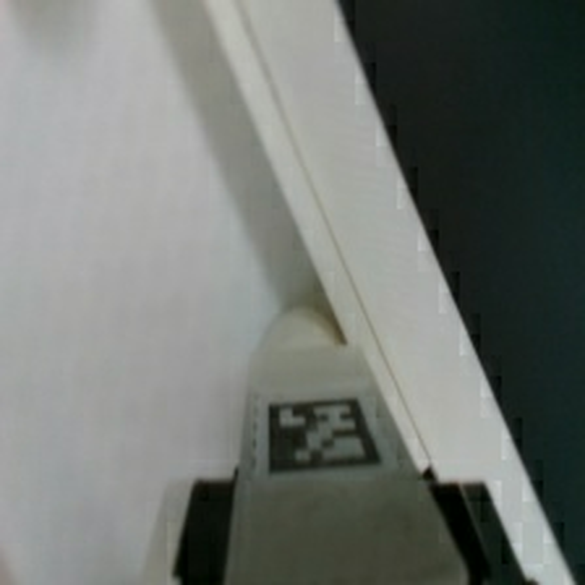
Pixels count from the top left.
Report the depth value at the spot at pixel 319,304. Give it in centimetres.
14 centimetres
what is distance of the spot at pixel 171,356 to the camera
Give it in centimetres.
14 centimetres
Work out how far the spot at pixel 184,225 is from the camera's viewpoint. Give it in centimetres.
14 centimetres
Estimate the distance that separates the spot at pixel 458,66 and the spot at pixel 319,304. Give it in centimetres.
6 centimetres
